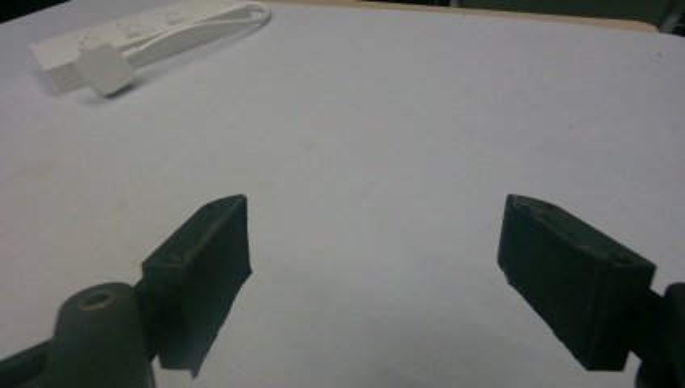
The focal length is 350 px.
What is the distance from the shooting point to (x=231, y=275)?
0.084 meters

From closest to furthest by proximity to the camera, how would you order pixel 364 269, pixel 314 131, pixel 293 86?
pixel 364 269, pixel 314 131, pixel 293 86

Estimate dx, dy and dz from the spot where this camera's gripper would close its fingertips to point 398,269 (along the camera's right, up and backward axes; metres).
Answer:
(0.018, -0.029, -0.053)

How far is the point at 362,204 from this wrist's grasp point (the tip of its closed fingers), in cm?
8.4

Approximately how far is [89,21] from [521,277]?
2.059 feet

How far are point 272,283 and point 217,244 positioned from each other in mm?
93

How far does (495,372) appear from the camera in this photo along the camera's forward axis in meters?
0.130

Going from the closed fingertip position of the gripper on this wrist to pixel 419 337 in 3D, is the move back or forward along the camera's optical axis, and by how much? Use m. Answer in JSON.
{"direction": "forward", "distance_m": 0.029}

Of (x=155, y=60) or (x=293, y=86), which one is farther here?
(x=155, y=60)

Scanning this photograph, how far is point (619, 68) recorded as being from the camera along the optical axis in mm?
283

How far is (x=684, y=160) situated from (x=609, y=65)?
0.125 meters

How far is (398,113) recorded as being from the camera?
0.850 ft

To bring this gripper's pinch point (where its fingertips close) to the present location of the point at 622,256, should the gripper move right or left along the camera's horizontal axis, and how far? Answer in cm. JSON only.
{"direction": "right", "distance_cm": 4.4}

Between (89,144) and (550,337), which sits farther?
(89,144)

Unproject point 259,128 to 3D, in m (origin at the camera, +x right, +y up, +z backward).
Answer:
(-0.061, 0.048, -0.259)

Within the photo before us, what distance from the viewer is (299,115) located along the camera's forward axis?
26.8 cm

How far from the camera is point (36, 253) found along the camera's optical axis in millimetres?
189

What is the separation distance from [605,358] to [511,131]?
192 mm

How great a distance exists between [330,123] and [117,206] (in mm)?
147

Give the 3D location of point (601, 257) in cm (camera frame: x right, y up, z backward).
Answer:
(4.9, -1.2, -6.5)

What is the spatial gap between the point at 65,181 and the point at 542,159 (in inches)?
12.06

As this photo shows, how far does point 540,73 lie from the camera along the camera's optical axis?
0.287 metres

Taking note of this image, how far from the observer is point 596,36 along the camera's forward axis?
0.327 meters

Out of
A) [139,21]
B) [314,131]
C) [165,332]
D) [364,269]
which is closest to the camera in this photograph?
[165,332]

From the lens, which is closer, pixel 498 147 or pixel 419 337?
pixel 419 337

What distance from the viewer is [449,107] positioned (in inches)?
10.27

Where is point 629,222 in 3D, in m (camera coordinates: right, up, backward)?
(0.144, -0.014, -0.175)
